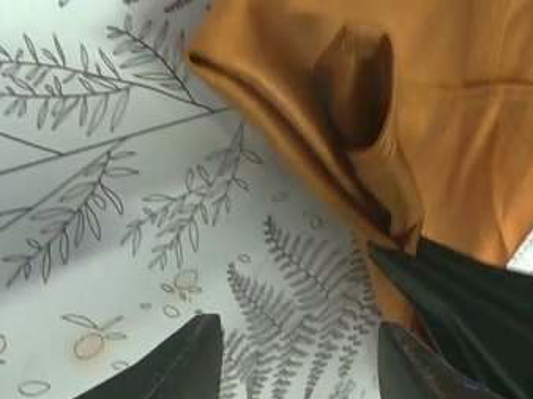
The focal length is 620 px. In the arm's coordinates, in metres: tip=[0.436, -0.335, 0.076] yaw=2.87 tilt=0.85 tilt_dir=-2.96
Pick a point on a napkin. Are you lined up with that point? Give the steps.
Napkin: at (473, 32)
Where the gripper would land, going straight down: (174, 256)
Offset right in the picture ≈ 0.134 m
Offset up in the picture ≈ 0.046 m
Picture right, in the arm's axes = (cos(yaw), sin(yaw)) = (cos(2.87), sin(2.87)) = (-0.963, 0.268)
Picture up, in the arm's axes = (-sin(yaw), cos(yaw)) = (-0.268, -0.963)
Move = offset right × picture right + offset up × picture up = 0.134 × (-0.963, 0.268) + 0.046 × (-0.268, -0.963) = (-0.141, -0.008) m
New position = tip + move = (0.436, -0.335) + (-0.141, -0.008) = (0.295, -0.343) m
Length of the move = √((-0.141)² + (-0.008)²) = 0.141 m
Lined up (within 0.02 m)? 0.141 ≥ 0.02, so no
